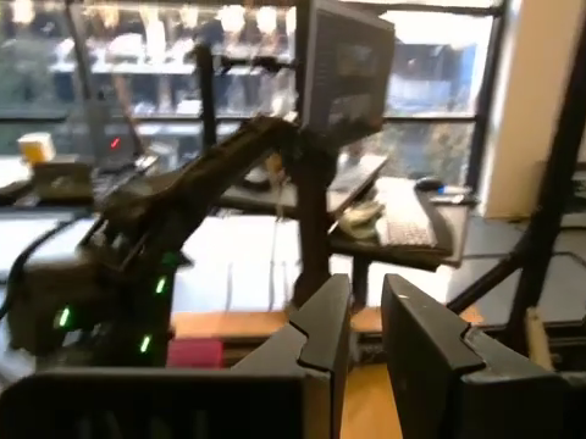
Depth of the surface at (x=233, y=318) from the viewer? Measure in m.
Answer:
0.83
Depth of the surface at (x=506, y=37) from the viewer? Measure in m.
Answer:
2.91
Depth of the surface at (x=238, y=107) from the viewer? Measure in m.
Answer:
3.11
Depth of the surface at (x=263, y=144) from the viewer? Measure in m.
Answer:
0.47
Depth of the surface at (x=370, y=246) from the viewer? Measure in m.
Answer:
1.00
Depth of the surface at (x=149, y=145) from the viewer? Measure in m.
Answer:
3.43
